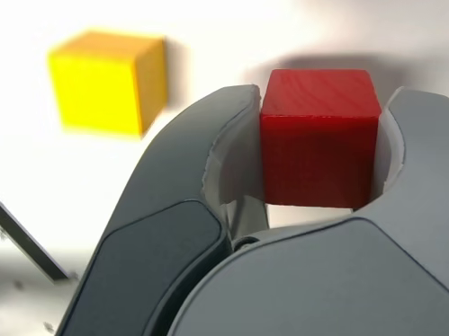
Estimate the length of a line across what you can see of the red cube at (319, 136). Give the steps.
True size ≈ 5.3 cm
Opposite edges: (316, 206), (322, 69)
Apparent size = sqrt((322 - 316)^2 + (206 - 69)^2) = 137 px
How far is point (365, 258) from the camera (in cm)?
5.6
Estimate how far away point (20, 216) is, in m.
0.269
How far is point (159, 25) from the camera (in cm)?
18.0
